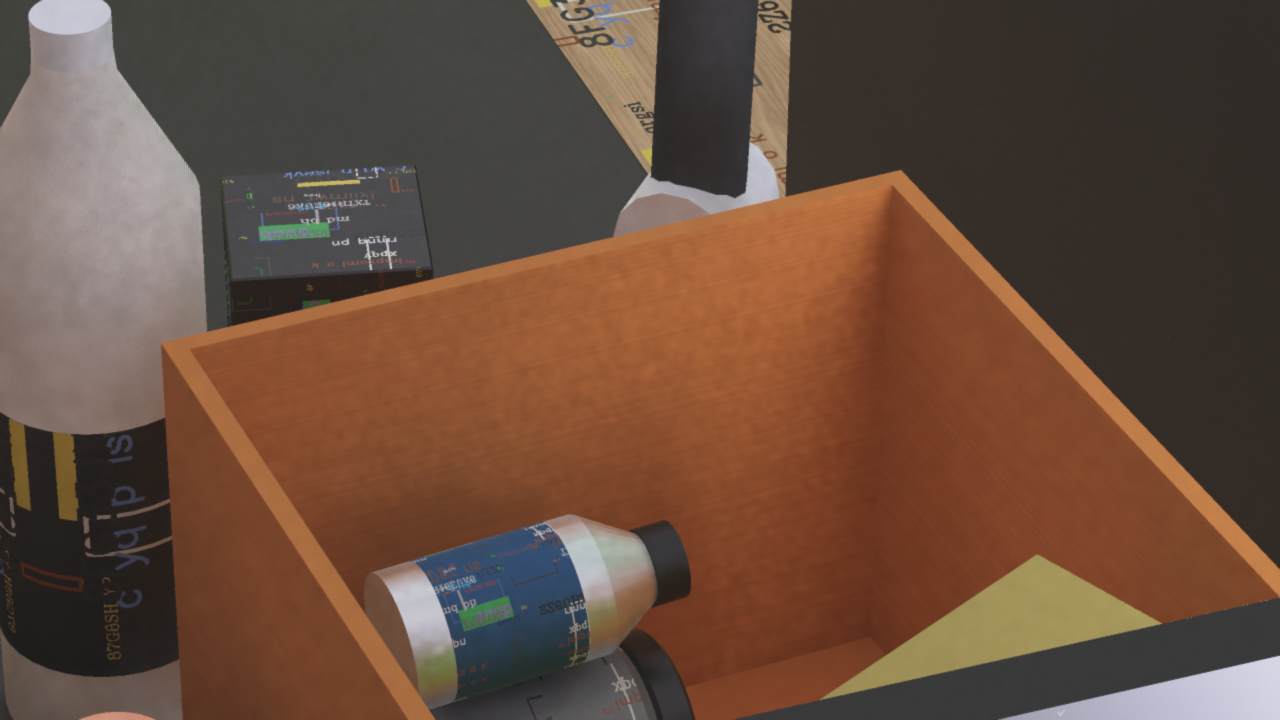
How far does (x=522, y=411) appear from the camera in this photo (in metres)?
1.74

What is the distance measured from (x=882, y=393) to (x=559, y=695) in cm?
20.5

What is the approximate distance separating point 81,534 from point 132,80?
0.54m

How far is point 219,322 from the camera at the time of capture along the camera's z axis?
207.3 centimetres

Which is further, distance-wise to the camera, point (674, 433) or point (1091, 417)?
point (674, 433)

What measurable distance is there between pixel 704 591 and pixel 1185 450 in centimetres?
70.2

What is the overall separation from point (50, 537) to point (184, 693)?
7.9 cm

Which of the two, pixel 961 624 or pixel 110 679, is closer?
pixel 961 624

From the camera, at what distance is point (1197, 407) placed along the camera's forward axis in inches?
96.30

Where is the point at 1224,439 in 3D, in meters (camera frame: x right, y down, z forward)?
(0.308, 0.042, 2.421)

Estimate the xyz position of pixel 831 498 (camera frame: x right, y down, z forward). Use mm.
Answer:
(76, 55, 1827)

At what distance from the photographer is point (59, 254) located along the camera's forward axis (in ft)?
5.52

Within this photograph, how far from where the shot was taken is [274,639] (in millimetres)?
1608

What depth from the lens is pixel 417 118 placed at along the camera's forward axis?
2224 millimetres

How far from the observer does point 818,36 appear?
9.495 feet

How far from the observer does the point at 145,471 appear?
68.56 inches

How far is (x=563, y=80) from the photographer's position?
7.398 ft

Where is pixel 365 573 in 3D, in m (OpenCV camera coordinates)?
(-0.104, 0.081, 1.746)

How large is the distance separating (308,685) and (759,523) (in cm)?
29.1

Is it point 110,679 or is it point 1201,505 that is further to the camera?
point 110,679

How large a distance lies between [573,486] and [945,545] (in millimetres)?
147
